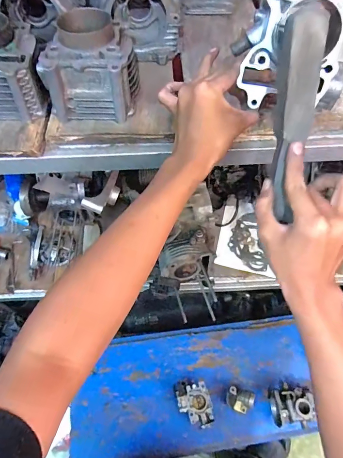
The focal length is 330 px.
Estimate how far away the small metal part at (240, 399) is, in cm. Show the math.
Endpoints: (226, 395), (253, 405)
True size: about 6.9 cm
Size in pixels = sqrt((253 - 226)^2 + (405 - 395)^2) = 29 px
Distance from the camera = focal length * true size / size in pixels = 330 * 6.9 / 29 = 78.5 cm
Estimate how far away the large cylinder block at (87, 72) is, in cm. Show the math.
Endpoints: (87, 6), (87, 120)
True size: about 14.4 cm
Size in pixels = 120 - 6 = 114 px
Distance from the camera = focal length * true size / size in pixels = 330 * 14.4 / 114 = 41.7 cm
